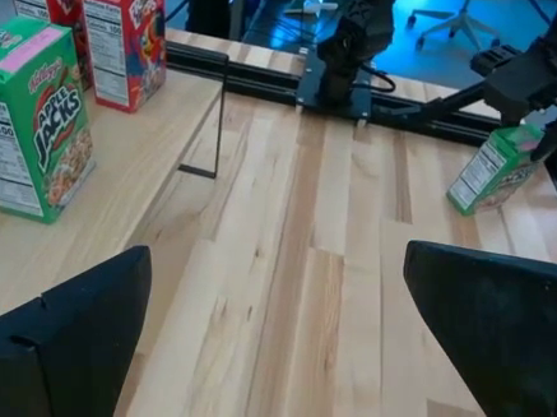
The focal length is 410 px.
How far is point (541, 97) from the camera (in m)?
0.41
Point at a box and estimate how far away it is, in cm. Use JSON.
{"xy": [496, 167], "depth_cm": 52.2}
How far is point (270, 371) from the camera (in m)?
0.39
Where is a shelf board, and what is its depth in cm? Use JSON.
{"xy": [82, 251], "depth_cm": 29.0}
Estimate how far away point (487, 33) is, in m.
3.30
